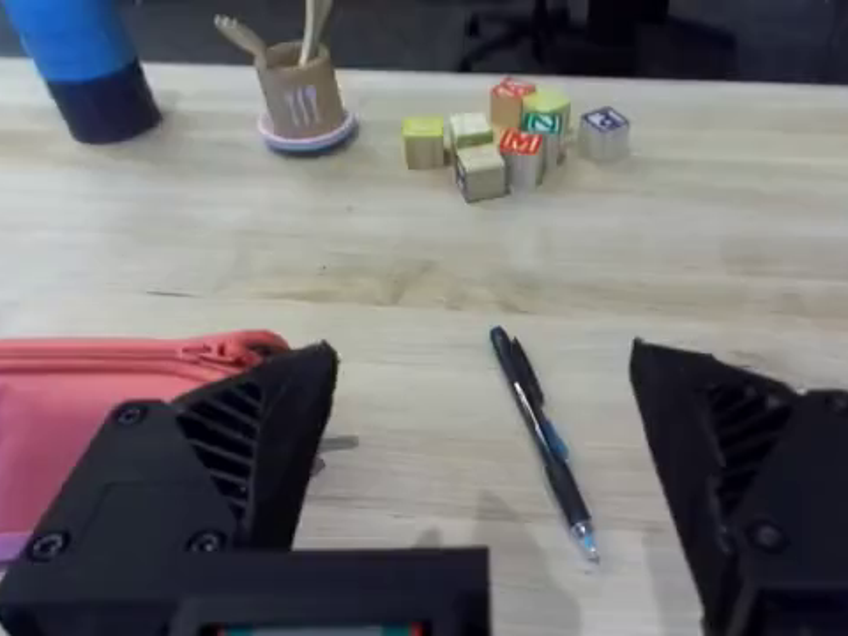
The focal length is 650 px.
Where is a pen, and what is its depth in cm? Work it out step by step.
Pixel: (537, 433)
Endpoints: (500, 327), (597, 562)
Size in the image = √((597 - 500)² + (562 - 327)²) = 254 px
Actual size ≈ 14.1 cm
Distance from the camera = focal length × actual size / size in the image = 650 × 14.1 / 254 = 36.1 cm
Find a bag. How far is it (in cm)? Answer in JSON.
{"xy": [29, 424], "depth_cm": 26.2}
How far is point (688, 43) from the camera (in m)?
2.549
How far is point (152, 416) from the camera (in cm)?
13.6
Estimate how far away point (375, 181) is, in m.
0.503
